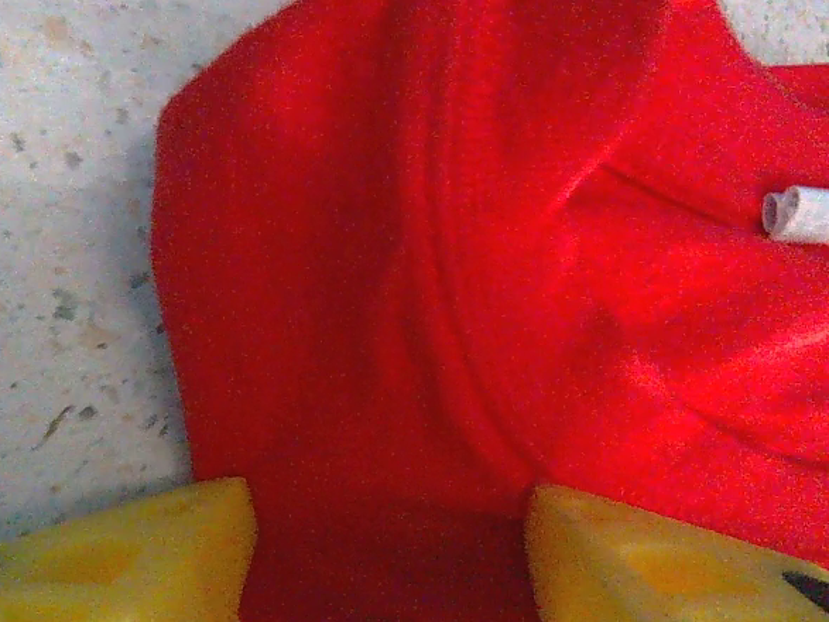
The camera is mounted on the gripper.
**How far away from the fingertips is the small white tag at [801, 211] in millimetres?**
127 millimetres, roughly.

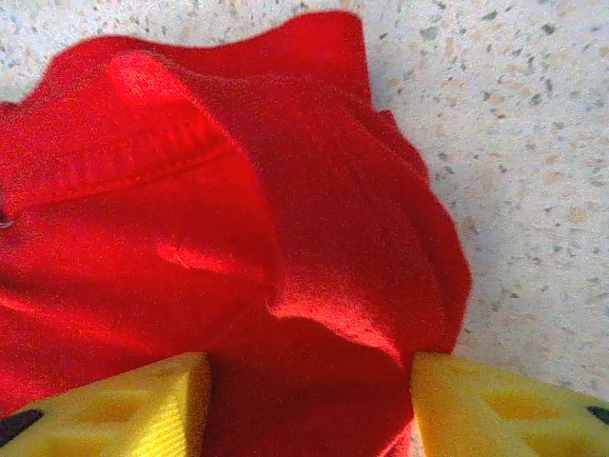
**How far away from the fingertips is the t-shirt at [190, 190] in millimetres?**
64 millimetres, roughly.

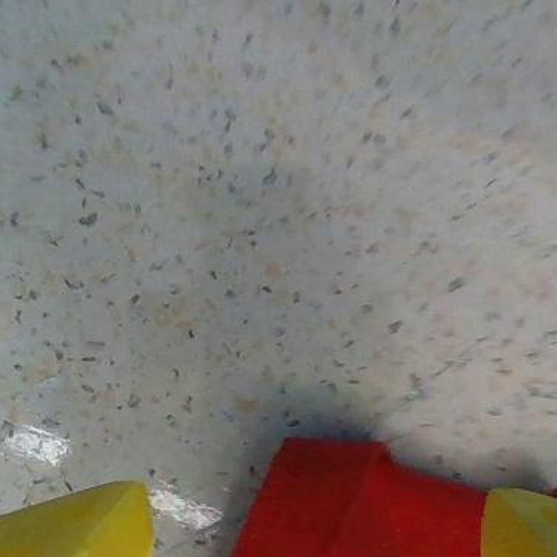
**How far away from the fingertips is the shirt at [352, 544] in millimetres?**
46 millimetres, roughly.

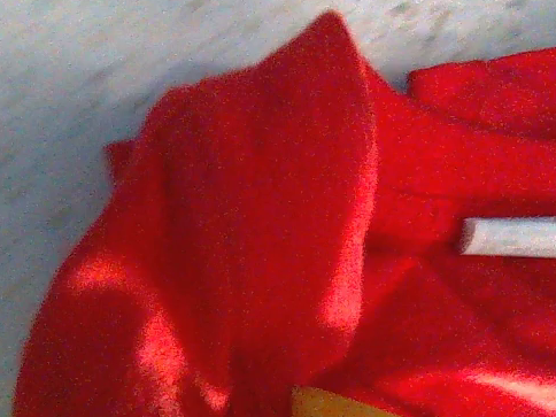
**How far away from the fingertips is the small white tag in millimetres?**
80 millimetres, roughly.

